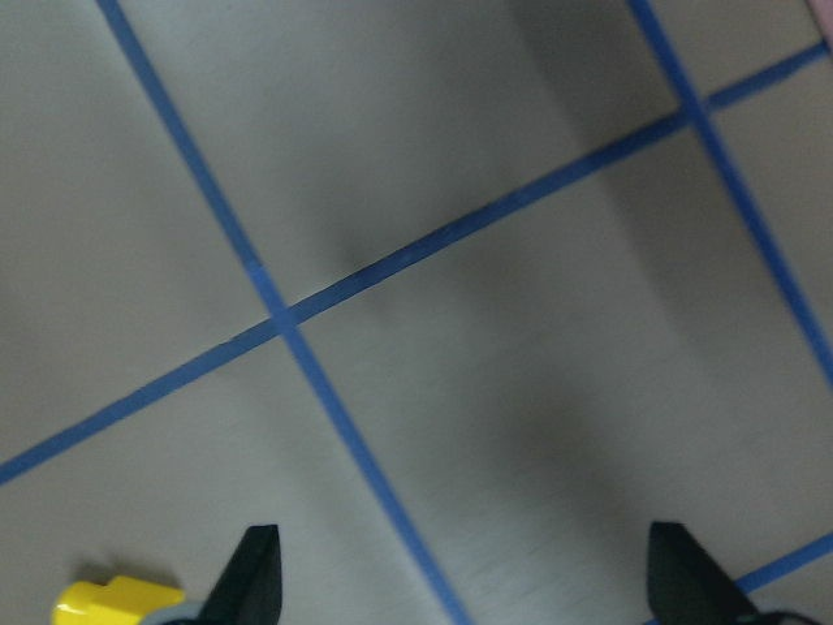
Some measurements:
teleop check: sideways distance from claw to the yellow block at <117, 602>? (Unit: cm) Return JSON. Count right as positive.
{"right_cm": -16.7}
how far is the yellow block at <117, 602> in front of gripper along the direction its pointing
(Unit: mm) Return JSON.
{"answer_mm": 137}
